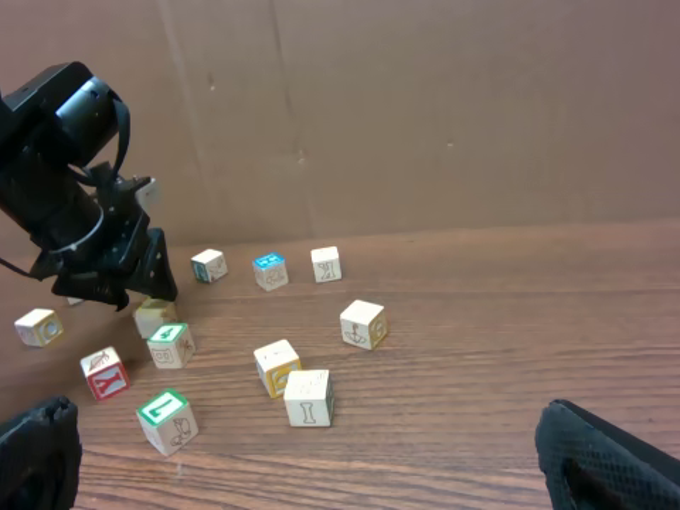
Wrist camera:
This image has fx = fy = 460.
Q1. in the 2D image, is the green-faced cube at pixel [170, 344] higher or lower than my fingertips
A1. The green-faced cube at pixel [170, 344] is higher in the 2D image.

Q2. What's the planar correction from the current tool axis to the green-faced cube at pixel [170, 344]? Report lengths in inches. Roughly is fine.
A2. The alignment correction needed for the green-faced cube at pixel [170, 344] in the end effector's frame is 5 inches to the left and 7 inches down.

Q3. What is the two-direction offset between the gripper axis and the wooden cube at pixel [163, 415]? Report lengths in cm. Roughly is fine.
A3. Aligning the claw with the wooden cube at pixel [163, 415] in the gripper's frame takes 11 centimeters to the left and 17 centimeters down.

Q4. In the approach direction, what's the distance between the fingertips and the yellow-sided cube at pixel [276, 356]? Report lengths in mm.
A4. 233 millimeters ahead.

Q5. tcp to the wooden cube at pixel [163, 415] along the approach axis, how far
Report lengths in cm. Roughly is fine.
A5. Roughly 18 centimeters ahead of the tips.

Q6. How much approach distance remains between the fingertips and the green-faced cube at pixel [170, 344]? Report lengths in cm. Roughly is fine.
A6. 27 centimeters ahead.

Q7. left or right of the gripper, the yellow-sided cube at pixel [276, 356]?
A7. I'd say left.

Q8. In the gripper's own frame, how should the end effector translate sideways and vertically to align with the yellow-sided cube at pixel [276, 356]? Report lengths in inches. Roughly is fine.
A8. It's 1 inch to the left and 6 inches down.

